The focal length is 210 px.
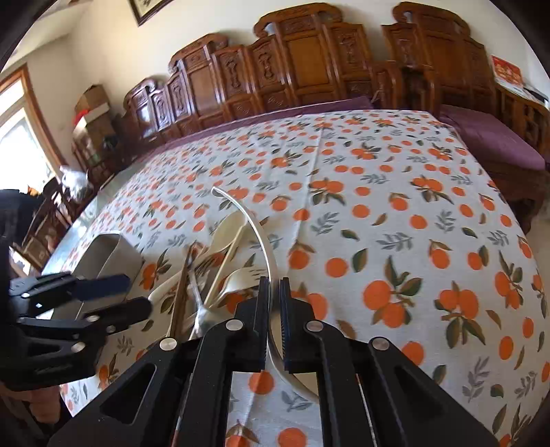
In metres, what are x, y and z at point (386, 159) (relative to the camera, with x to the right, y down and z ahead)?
(0.172, -0.112, 0.279)

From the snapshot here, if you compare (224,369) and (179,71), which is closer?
(224,369)

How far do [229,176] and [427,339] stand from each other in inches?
14.49

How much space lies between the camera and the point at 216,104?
1.175 meters

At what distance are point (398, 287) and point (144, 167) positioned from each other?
2.872 ft

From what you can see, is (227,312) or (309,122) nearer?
(227,312)

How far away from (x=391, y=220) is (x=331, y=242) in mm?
71

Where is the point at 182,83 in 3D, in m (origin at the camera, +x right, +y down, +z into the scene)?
(-0.655, -1.063, 1.139)

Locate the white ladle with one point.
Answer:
(254, 224)

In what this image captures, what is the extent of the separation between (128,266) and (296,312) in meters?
0.263

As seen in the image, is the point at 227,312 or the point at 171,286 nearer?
the point at 227,312

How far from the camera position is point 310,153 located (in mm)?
347

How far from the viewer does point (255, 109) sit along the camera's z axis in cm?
112.9

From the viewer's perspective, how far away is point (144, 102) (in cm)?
130.7

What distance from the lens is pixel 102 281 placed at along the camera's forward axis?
13.5 centimetres

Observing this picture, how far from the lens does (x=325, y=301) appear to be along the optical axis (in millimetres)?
165

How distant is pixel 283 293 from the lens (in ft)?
0.345

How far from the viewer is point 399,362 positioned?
0.171 ft
